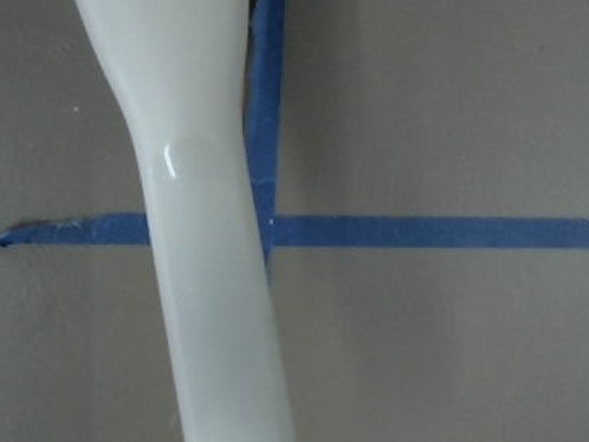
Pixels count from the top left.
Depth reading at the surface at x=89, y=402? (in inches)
Approx. 9.6 in.
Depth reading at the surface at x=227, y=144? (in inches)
Approx. 6.8 in.
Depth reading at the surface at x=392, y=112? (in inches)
Approx. 9.0 in.
